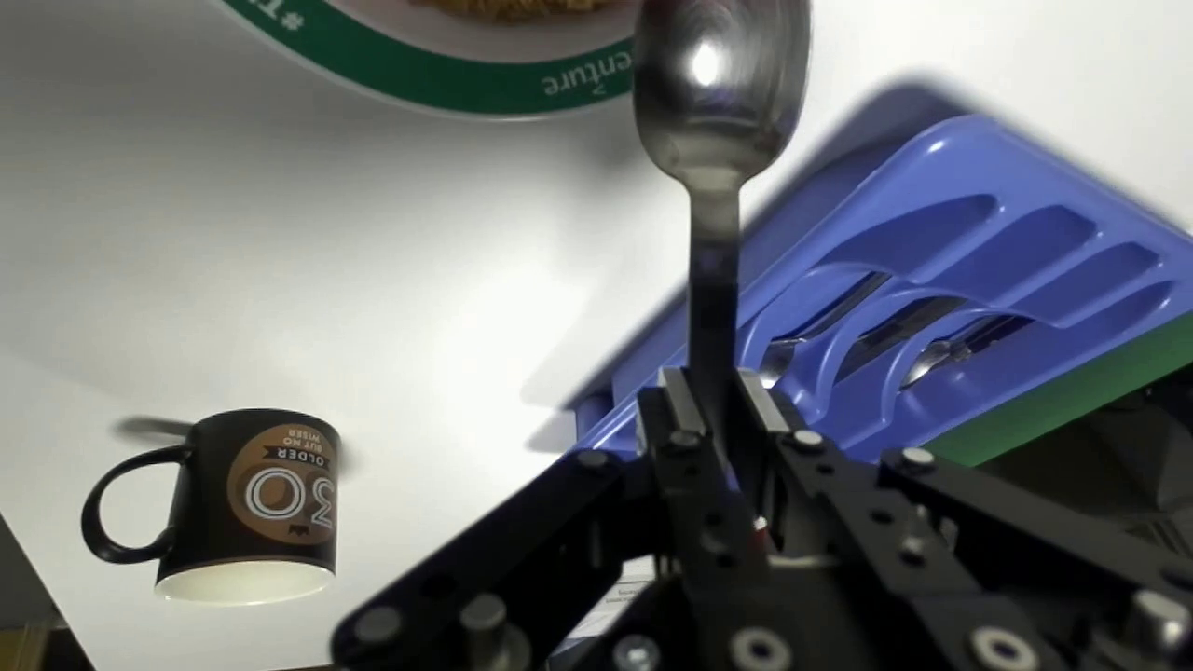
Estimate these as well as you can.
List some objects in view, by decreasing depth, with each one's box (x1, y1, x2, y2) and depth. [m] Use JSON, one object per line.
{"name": "black mug", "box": [81, 409, 340, 605], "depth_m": 0.337}
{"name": "blue cutlery tray", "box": [572, 116, 1193, 460], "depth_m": 0.267}
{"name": "green and white plate", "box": [216, 0, 638, 118], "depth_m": 0.155}

